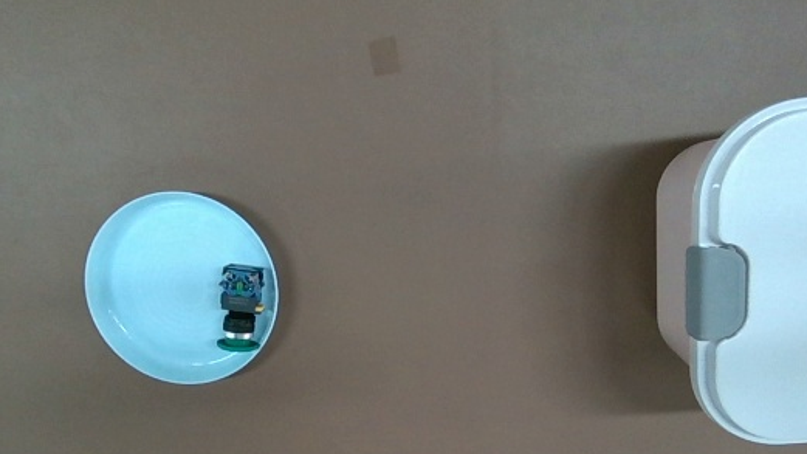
Which side of the light blue plate at [151, 298] would you tap to send it away from the middle of the picture, left or right? Right
Would the light blue plate at [151, 298] mostly fit inside a crop of the image's right half? No
